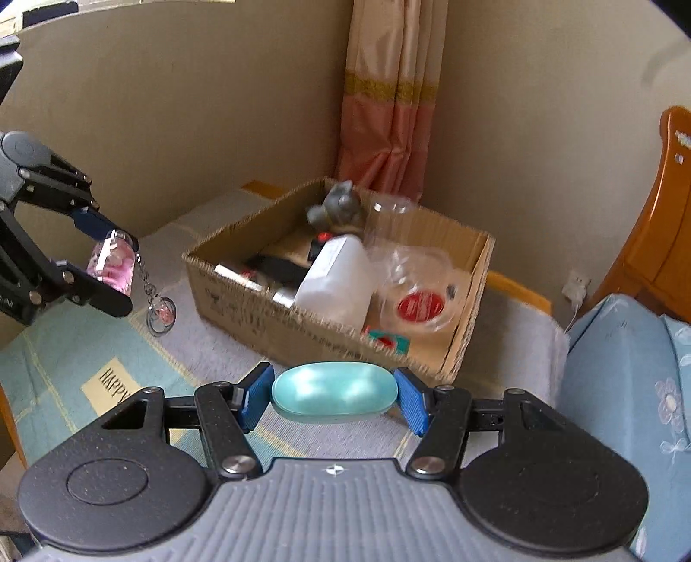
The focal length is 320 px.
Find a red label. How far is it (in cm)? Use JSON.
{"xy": [423, 305], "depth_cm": 27.9}
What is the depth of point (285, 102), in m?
0.606
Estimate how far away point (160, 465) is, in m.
0.048
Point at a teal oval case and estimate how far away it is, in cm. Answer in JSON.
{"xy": [334, 391], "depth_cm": 11.4}
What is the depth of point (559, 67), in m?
0.571
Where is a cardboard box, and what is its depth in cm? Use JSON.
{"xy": [291, 336], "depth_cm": 25.4}
